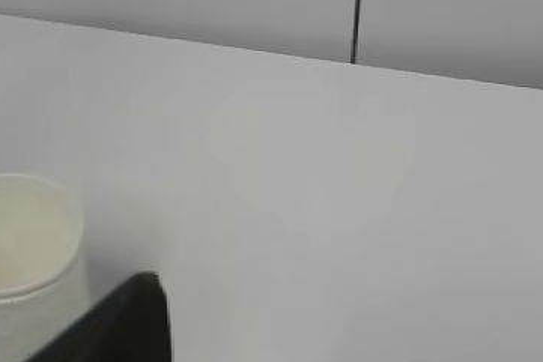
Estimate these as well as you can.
fingertips to the cup seen at <3, 263> along approach axis (metres)	0.216
L/R offset to the cup seen at <3, 263> (metres)	0.173 to the left
